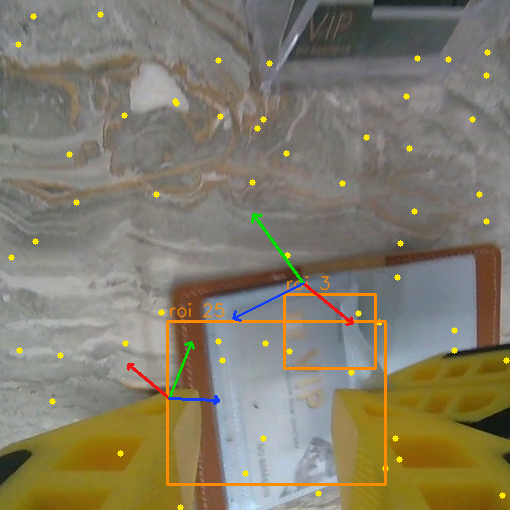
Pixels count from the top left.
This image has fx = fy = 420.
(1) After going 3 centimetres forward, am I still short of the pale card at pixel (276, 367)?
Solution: yes
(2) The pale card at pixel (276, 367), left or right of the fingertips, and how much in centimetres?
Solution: right by 0.5
